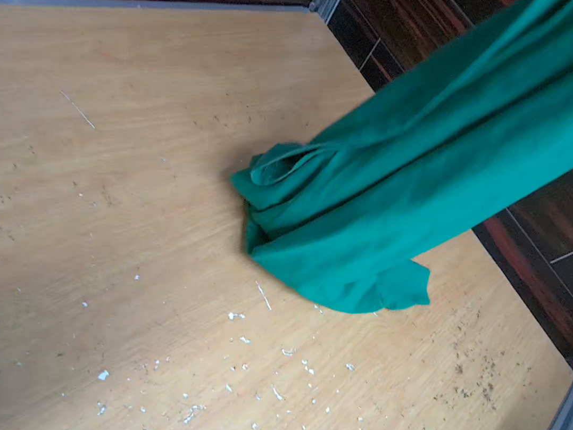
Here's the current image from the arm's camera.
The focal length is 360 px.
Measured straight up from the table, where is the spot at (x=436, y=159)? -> 0.188 metres
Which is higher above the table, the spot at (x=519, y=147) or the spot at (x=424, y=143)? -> The spot at (x=519, y=147)
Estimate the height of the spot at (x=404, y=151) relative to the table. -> 0.174 metres
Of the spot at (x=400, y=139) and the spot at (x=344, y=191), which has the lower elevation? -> The spot at (x=344, y=191)
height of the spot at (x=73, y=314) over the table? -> 0.000 metres
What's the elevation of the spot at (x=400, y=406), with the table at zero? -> 0.000 metres
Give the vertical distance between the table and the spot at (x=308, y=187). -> 0.092 metres
